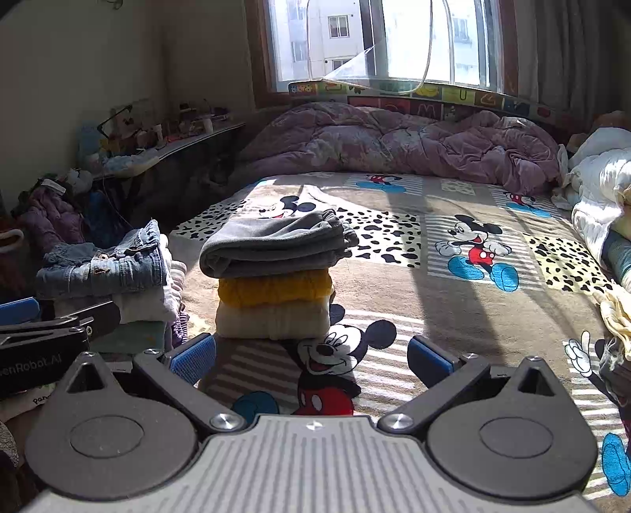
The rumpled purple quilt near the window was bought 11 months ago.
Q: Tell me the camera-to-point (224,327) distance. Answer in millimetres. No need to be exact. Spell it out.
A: four hundred eighty-two millimetres
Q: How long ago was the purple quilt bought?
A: 11 months ago.
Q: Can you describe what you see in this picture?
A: A gripper is in front of a sunlit bed with a cartoon-print cover, stacks of folded clothes on it, and a rumpled purple quilt by the window.
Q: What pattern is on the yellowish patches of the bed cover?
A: Black animal-print spots.
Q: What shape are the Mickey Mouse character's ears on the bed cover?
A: They are round.
